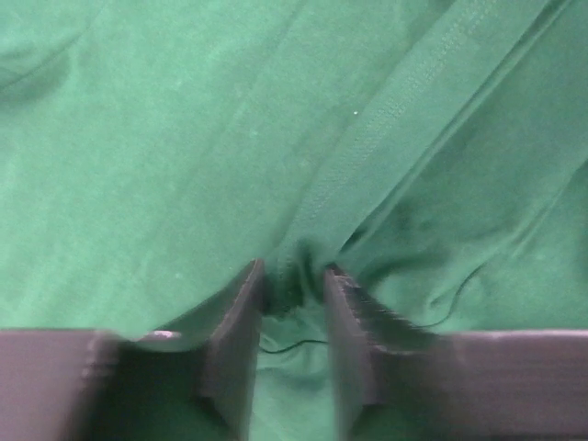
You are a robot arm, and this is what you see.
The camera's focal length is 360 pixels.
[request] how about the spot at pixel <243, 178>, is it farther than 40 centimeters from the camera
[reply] no
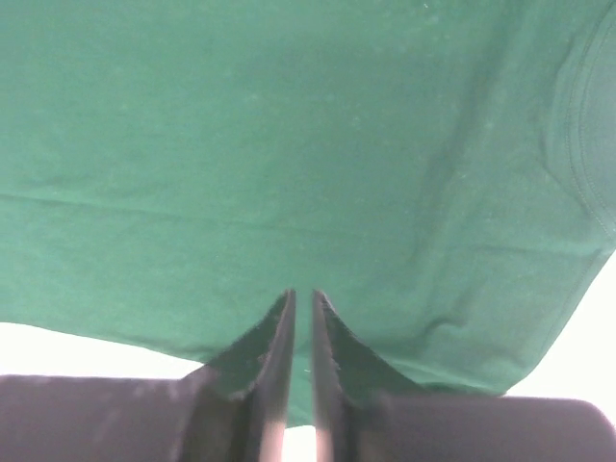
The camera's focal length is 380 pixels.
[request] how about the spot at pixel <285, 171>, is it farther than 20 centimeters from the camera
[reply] yes
